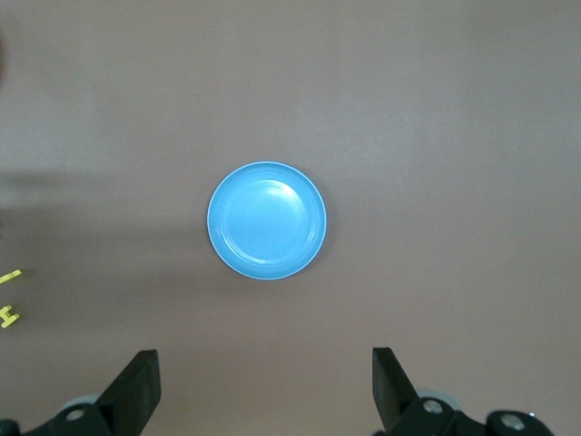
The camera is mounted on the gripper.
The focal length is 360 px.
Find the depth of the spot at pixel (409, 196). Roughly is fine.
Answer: About 62 centimeters from the camera.
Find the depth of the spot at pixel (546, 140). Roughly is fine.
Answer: About 60 centimeters from the camera.
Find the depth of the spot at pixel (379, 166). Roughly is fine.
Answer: About 61 centimeters from the camera.
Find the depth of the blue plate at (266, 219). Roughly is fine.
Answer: About 62 centimeters from the camera.
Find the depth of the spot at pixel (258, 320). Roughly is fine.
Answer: About 64 centimeters from the camera.
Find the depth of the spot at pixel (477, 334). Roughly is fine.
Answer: About 64 centimeters from the camera.
